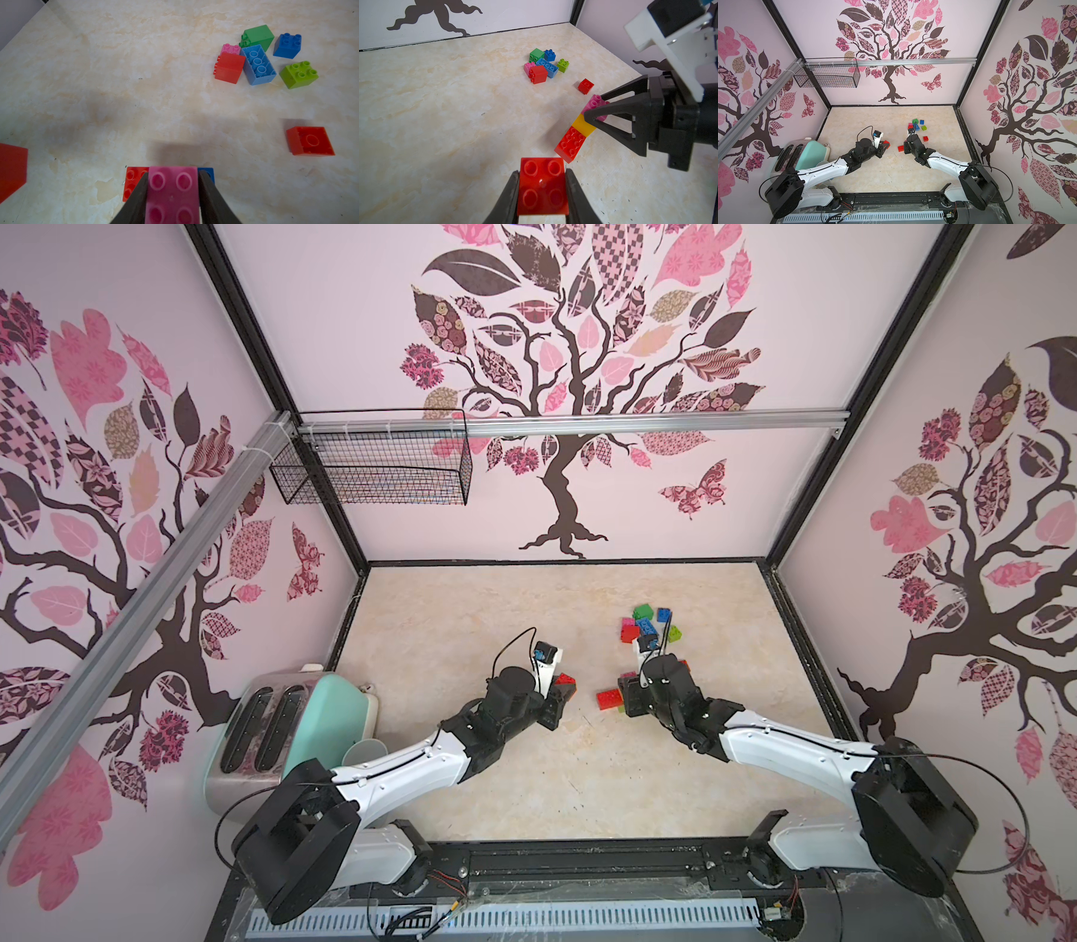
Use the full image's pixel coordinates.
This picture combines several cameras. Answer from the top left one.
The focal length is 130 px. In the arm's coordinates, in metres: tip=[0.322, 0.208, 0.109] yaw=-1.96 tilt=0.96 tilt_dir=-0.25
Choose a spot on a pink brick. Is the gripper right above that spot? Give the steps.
Pink brick: pixel (172, 196)
Going straight down, the gripper lands at: (175, 179)
Offset right in the picture ~ 0.000 m
Offset up in the picture ~ -0.009 m
Picture right, in the arm's axes = (cos(yaw), sin(yaw)) = (cos(-1.96), sin(-1.96)) = (-0.379, -0.925)
Picture up, in the arm's axes = (-sin(yaw), cos(yaw)) = (0.925, -0.379)
Move = offset right * picture right + offset up * picture up = 0.000 * (-0.379, -0.925) + (-0.009) * (0.925, -0.379) = (-0.008, 0.003) m
Target = tip + move = (0.322, 0.208) + (-0.008, 0.003) = (0.314, 0.211) m
Length of the move = sqrt((-0.008)**2 + 0.003**2) = 0.009 m
Lined up (within 0.02 m)? 0.009 < 0.02, so yes
